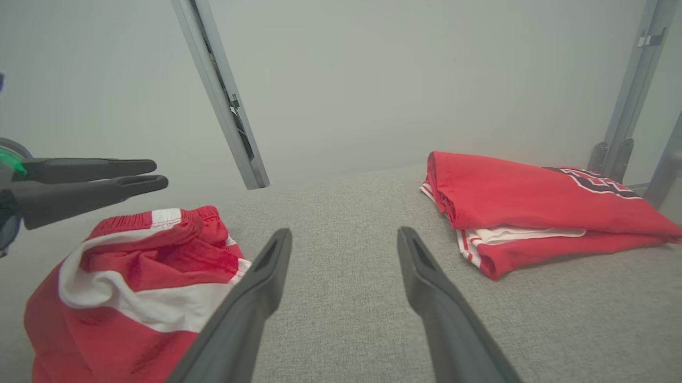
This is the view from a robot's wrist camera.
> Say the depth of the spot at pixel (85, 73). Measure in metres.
About 0.618 m.
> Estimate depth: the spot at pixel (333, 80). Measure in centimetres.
Roughly 63.8 cm.
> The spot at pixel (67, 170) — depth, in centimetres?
Somewhere near 17.6 cm.
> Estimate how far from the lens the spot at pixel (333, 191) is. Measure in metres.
Somewhere near 0.404 m.
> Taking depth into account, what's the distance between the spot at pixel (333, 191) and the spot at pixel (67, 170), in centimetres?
My estimate is 29.1 cm.
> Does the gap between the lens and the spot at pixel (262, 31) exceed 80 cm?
No.
